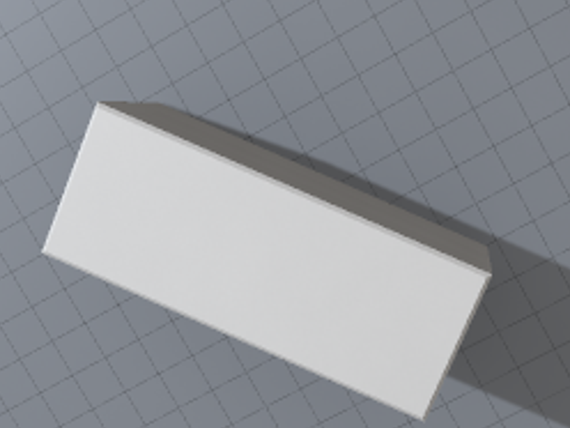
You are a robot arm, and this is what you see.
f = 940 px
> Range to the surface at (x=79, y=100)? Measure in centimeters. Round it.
21 cm.
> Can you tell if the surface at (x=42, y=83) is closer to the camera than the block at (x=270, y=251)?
No.
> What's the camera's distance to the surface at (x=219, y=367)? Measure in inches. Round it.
9 in.
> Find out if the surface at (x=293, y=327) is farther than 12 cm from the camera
Yes.
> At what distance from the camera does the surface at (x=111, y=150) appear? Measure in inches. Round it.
7 in.
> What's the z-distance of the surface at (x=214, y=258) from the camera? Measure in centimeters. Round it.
18 cm.
